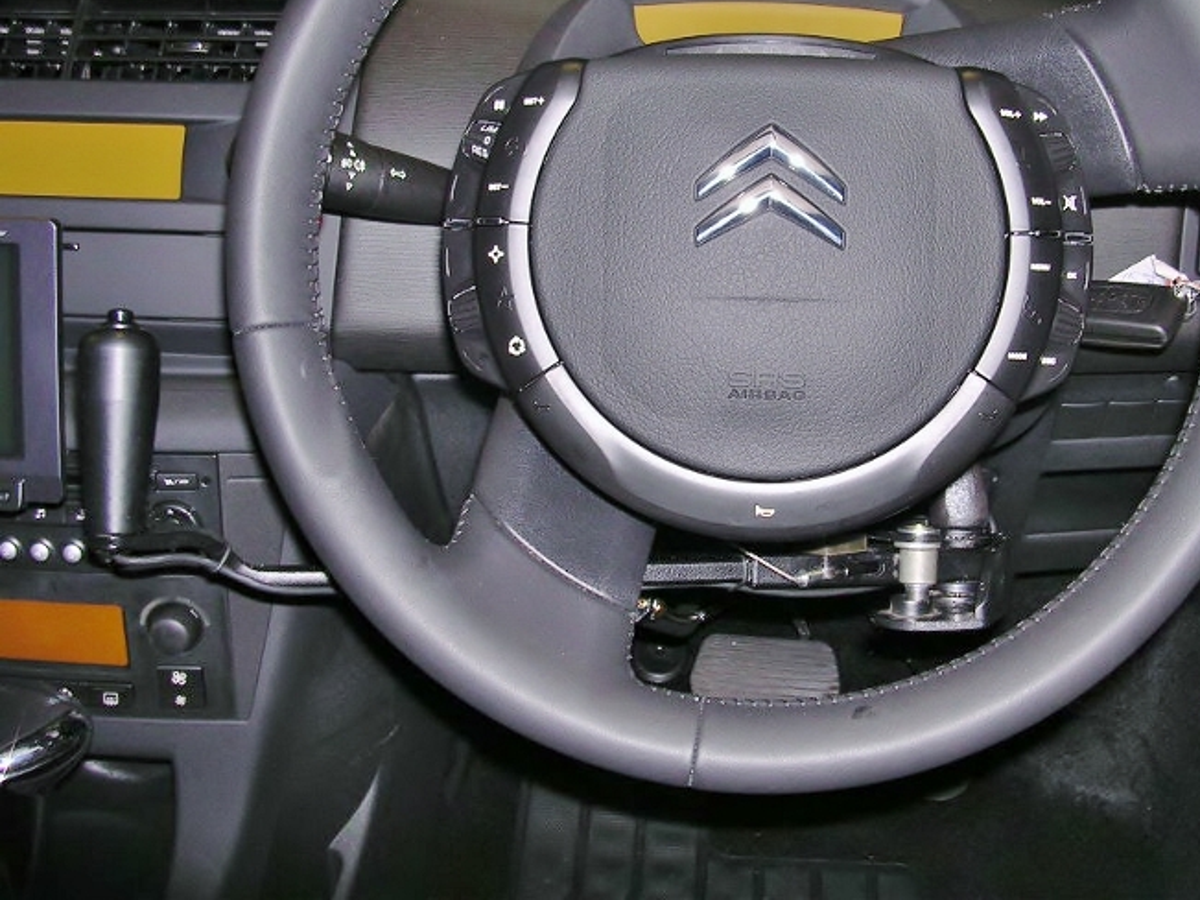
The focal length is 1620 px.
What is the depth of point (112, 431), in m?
0.64
